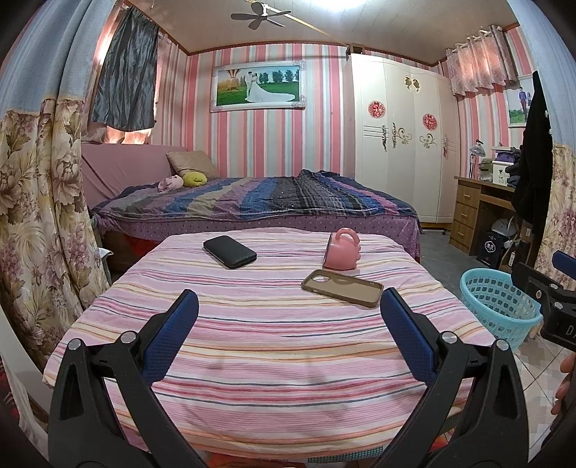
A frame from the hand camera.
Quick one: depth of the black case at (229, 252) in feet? 1.7 feet
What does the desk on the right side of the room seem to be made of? The desk seems to be made of wood.
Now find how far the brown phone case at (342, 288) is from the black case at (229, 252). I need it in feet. 0.9 feet
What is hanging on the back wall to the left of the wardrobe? A framed picture
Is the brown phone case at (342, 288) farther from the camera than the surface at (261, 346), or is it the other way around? the brown phone case at (342, 288)
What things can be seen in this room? There is a table with a striped cover holding a black flat item, a brown-edged flat item and a pink object, along with a bed, a white wardrobe, a teal basket, a wooden desk, curtains, a framed picture and a ceiling fan.
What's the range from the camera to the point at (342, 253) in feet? 1.5 feet
